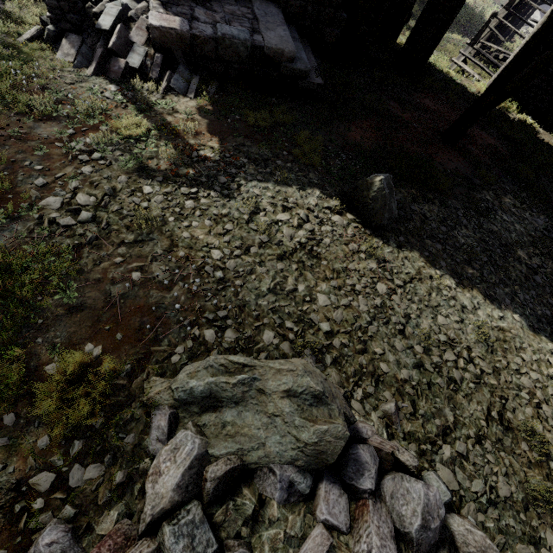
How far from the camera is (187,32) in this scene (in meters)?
6.29

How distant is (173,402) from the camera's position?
3016mm

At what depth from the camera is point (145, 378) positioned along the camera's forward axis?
3234 millimetres

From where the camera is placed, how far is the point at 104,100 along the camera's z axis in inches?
226

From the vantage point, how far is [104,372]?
3117mm

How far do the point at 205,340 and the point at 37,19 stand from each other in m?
8.90

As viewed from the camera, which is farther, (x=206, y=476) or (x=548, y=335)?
(x=548, y=335)

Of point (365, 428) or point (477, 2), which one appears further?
point (477, 2)

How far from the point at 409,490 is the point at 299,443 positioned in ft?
4.28

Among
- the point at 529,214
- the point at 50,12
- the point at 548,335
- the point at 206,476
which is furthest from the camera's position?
the point at 529,214

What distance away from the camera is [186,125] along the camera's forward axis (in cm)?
598

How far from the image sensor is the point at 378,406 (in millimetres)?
3771

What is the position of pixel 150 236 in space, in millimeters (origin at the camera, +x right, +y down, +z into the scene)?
(-1952, -624, 4293)

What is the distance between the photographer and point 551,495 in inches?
142

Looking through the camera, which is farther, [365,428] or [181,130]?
[181,130]

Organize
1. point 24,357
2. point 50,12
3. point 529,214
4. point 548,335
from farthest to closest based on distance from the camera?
point 529,214, point 50,12, point 548,335, point 24,357

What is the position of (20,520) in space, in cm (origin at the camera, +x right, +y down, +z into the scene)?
(-224, 214, 242)

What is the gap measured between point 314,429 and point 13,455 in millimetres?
2874

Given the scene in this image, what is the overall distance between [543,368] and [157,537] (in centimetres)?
644

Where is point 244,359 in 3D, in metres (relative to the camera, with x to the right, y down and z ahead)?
(-0.32, 0.85, 2.83)

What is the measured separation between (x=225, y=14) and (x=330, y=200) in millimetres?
5772

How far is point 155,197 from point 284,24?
6557 millimetres

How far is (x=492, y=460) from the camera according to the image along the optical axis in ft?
12.5
